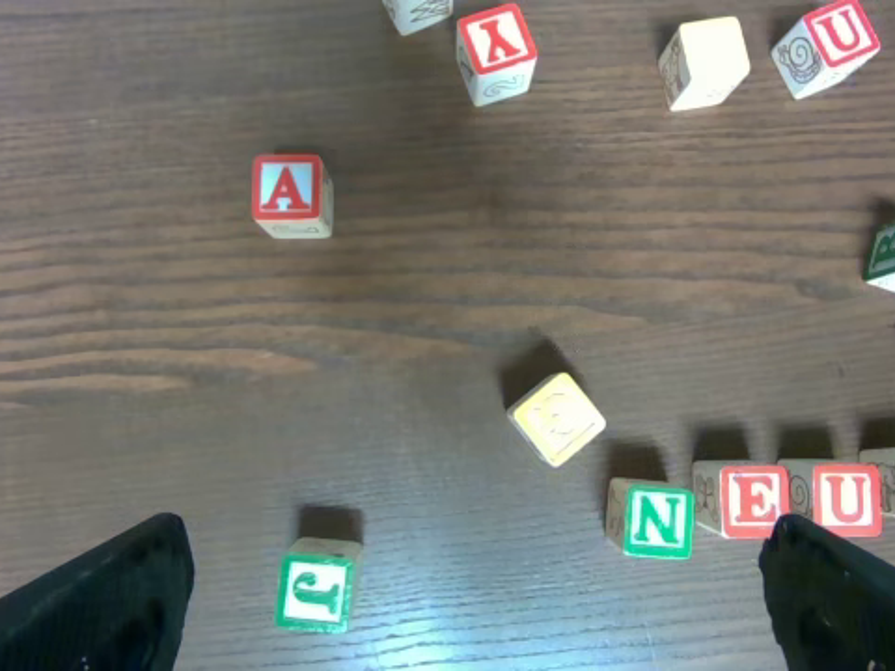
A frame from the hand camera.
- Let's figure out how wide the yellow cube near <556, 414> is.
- About 3.2cm
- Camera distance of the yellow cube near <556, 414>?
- About 26.1cm
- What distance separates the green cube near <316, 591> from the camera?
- About 24.8cm
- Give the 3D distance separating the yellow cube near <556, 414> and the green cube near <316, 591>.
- About 12.4cm
